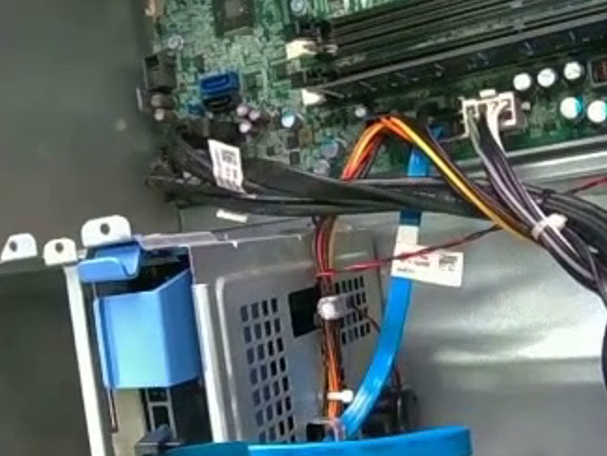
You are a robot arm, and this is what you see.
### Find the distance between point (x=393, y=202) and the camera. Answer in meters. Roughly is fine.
0.26 m

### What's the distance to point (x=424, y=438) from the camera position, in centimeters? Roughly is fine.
17 cm

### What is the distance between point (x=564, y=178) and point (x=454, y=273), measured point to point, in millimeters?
64 mm

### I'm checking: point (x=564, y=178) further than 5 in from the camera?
yes

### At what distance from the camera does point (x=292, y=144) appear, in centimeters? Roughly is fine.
33 cm

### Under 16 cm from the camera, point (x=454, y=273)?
no

